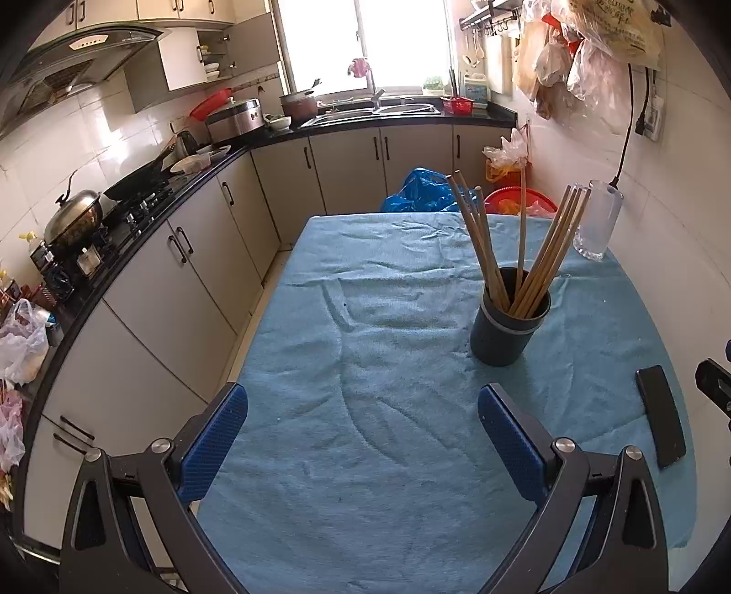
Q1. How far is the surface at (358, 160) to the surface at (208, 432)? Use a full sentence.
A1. The distance separating the surface at (358, 160) and the surface at (208, 432) is roughly 1.504 m.

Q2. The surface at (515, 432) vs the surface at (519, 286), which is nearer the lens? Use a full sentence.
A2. The surface at (515, 432) and the surface at (519, 286) differ in depth, and the closer of them is the surface at (515, 432).

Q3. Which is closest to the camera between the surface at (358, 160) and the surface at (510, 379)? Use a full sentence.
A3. Between the surface at (358, 160) and the surface at (510, 379), the one that comes first in depth is the surface at (510, 379).

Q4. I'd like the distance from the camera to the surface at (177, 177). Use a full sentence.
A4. From where the picture was taken, the surface at (177, 177) is about 1.082 m away.

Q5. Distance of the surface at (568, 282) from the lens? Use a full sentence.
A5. Looking through the camera, the surface at (568, 282) is about 0.405 m away.

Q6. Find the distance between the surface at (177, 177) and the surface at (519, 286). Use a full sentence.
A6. The 3D distance between the surface at (177, 177) and the surface at (519, 286) comes to 1.509 m.

